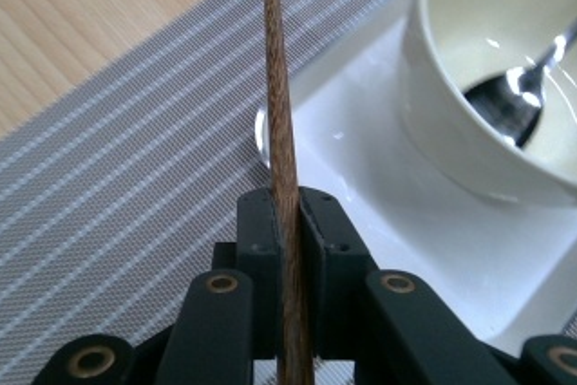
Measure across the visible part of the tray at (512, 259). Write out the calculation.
Actual size ≈ 16.6 cm
Opposite edges: (322, 55), (576, 307)
Apparent size = √((576 − 322)² + (307 − 55)²) = 358 px
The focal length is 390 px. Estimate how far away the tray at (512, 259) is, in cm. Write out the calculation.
Distance from the camera = focal length × actual size / apparent size = 390 × 16.6 / 358 = 18.1 cm
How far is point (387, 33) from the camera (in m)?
0.208
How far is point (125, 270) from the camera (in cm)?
17.1
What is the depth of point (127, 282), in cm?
16.9
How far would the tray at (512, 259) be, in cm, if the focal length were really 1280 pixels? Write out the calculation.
Distance from the camera = focal length × actual size / apparent size = 1280 × 16.6 / 358 = 59.4 cm
